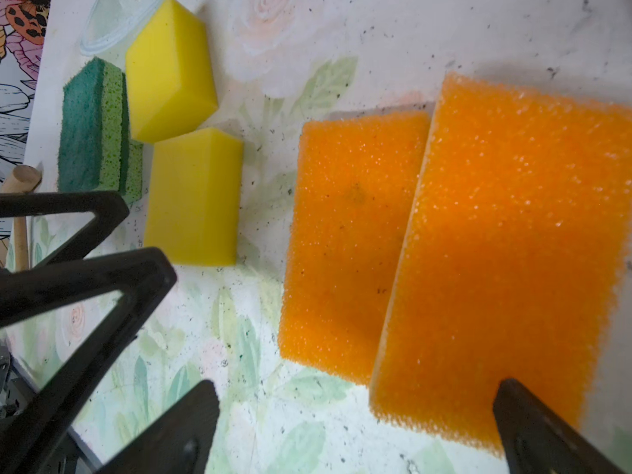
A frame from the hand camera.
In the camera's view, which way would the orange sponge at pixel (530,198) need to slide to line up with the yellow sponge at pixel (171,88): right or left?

left

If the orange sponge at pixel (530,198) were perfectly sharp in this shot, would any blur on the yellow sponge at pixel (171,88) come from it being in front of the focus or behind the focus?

behind the focus

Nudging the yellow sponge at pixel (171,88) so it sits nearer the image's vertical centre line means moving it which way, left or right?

right

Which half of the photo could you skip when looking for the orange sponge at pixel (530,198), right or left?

left

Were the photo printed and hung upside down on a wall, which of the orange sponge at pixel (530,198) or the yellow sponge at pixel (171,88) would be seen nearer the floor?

the yellow sponge

